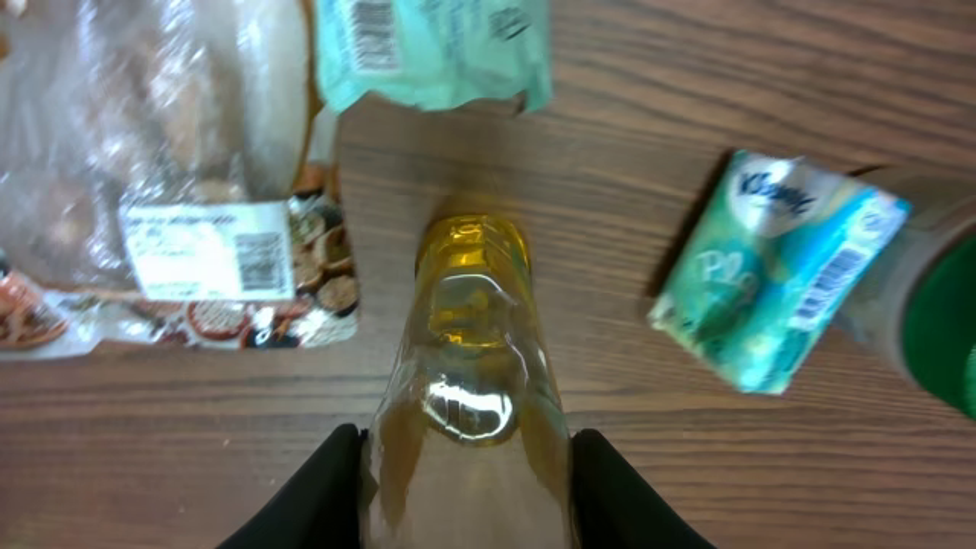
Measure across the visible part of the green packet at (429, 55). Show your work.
Actual size ≈ 7.4 cm
Edges: (317, 55), (549, 55)
Size in the image = 549 − 317 = 232 px
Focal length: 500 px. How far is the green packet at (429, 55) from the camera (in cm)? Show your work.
Distance = focal length × actual size / size in the image = 500 × 7.4 / 232 = 15.9 cm
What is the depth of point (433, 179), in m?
0.191
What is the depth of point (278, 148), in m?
0.164
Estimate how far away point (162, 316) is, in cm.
18.2
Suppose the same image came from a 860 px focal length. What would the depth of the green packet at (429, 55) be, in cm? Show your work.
Distance = focal length × actual size / size in the image = 860 × 7.4 / 232 = 27.4 cm
